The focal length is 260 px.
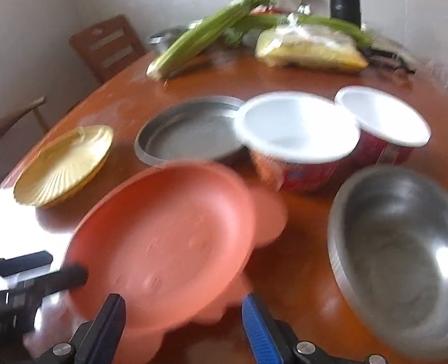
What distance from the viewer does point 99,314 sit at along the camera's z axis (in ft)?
0.272

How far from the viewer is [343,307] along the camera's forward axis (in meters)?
0.146

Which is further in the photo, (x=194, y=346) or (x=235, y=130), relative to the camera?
(x=235, y=130)

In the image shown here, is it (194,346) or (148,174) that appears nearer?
(194,346)

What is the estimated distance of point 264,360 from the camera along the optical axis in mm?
76

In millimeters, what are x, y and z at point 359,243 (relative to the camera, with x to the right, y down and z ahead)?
(106, 42, 174)

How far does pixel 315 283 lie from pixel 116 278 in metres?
0.145

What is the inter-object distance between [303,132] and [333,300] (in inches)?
7.03

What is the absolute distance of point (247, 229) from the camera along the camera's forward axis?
6.21 inches

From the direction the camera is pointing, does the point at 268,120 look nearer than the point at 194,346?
No

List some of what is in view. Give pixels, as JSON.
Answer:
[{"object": "steel bowl", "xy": [405, 261]}]

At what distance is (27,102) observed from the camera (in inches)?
34.93

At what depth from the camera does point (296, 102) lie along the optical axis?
0.251 metres

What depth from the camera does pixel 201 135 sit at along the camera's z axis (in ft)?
0.999

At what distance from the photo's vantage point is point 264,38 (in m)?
0.467

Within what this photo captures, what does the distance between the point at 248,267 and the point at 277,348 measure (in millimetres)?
108

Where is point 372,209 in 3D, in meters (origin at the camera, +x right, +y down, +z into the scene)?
(0.119, 0.015, 0.178)

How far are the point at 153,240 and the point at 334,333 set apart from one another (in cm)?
14.8
